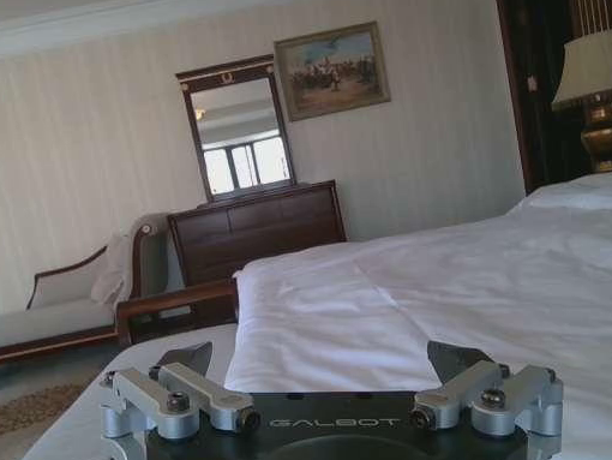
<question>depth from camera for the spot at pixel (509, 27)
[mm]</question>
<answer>3637 millimeters</answer>
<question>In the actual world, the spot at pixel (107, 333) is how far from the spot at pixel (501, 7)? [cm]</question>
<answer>367.3 centimeters</answer>
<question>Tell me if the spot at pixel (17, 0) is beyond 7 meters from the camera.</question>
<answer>no</answer>
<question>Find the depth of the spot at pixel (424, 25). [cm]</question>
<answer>371.3 centimeters</answer>
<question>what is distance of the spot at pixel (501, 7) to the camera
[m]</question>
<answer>3.647 meters</answer>
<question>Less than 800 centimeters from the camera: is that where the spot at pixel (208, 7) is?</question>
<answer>yes</answer>
